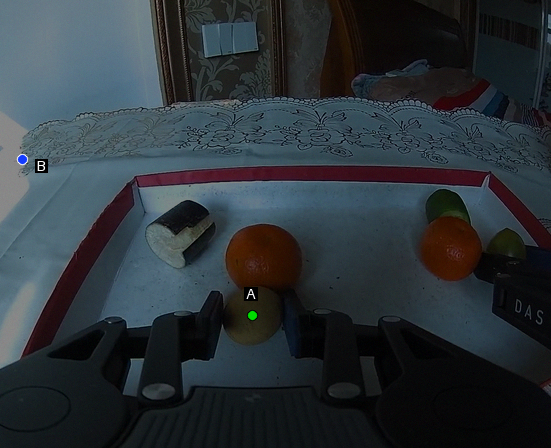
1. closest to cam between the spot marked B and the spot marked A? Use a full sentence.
Of the two, the spot marked B and the spot marked A, the one nearest the camera is the spot marked A.
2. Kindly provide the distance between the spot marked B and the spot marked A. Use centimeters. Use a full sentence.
Between the spot marked B and the spot marked A, the distance is 46.5 cm.
